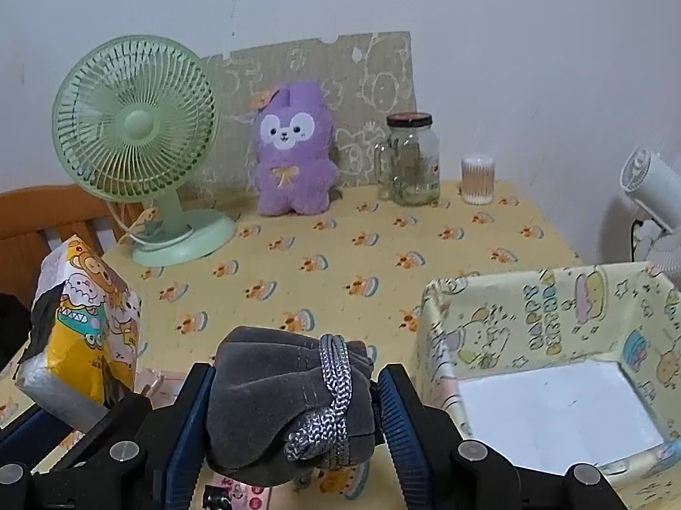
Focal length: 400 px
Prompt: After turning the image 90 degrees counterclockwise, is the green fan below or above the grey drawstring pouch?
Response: below

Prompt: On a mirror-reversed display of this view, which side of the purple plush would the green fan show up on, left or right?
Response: right

